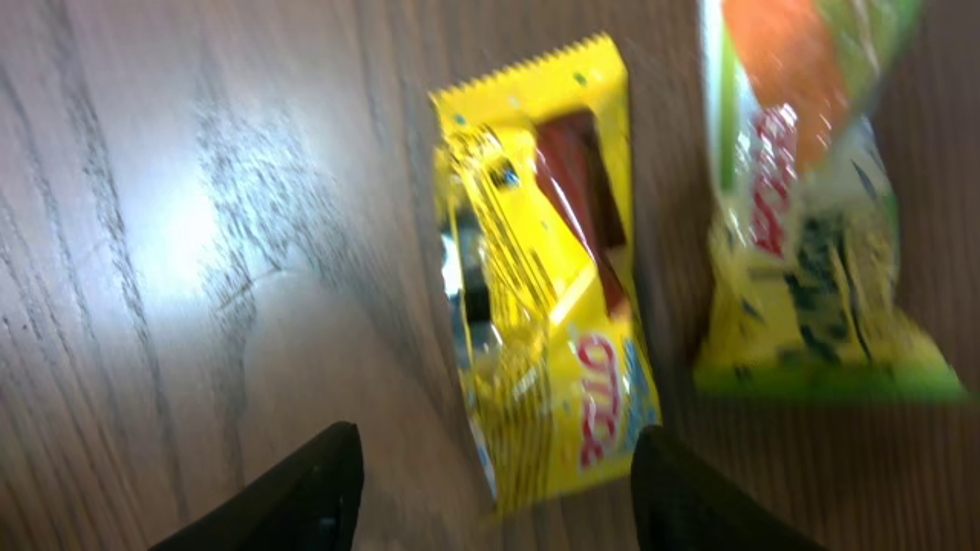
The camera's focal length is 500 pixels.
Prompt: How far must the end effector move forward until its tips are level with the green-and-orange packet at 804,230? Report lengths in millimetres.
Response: 37 mm

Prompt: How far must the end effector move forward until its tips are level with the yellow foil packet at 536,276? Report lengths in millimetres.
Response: 33 mm

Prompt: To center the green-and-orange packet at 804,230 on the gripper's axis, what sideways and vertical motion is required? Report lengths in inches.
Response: 2.9 in to the right; 1.2 in up

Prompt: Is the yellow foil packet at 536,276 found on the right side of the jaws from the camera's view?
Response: yes

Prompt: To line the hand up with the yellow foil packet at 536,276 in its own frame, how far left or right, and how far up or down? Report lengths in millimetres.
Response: 11 mm to the right; 21 mm up

